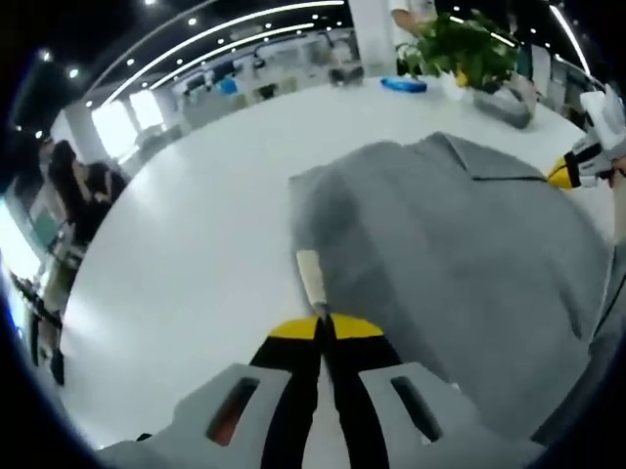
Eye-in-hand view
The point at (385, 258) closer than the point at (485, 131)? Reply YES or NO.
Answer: YES
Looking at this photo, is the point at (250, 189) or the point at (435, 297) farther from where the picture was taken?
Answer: The point at (250, 189)
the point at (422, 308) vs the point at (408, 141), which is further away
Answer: The point at (408, 141)
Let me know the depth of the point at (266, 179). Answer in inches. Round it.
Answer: 11 inches
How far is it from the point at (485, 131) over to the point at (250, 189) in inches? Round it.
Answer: 18 inches
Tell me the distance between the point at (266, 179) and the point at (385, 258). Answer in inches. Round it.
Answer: 8 inches
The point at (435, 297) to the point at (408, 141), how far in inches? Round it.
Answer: 10 inches
